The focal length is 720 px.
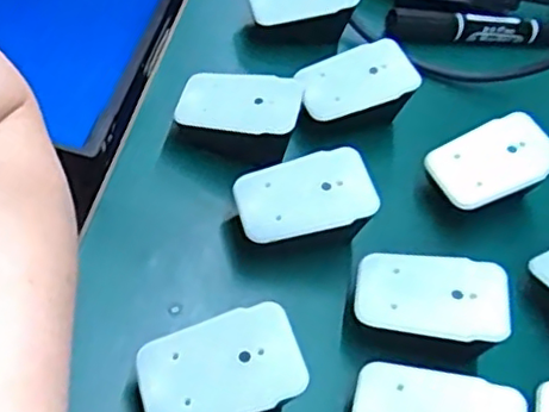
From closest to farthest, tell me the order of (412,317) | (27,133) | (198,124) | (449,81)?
(27,133) → (412,317) → (198,124) → (449,81)

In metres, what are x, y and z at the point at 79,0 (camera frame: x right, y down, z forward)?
(-0.281, -0.296, 1.001)

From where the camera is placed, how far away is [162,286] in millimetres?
368

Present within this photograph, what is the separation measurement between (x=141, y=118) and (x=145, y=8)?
0.603 m

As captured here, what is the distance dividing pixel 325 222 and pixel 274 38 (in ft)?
0.537

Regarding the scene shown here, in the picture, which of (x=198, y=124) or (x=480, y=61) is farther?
(x=480, y=61)

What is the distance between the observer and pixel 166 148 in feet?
1.347

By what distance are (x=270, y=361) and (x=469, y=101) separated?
26.2 cm

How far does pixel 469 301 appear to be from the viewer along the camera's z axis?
0.356 meters

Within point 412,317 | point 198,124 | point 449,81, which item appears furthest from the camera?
point 449,81

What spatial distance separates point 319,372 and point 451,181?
13.7 centimetres

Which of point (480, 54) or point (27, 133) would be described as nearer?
point (27, 133)

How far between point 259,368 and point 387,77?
0.204 meters

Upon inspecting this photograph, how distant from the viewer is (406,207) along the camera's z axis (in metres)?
0.445

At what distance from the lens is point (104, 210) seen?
0.392 m

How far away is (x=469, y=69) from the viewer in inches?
19.92

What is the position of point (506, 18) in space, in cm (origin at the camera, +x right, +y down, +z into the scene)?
(16.3, -13.4, 52.7)

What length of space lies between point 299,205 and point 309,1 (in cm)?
16.7

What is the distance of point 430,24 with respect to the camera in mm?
520

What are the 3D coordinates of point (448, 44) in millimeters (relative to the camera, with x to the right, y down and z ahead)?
(122, -115, 525)

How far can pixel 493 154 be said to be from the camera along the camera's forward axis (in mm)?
425

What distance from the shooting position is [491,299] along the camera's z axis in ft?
1.163
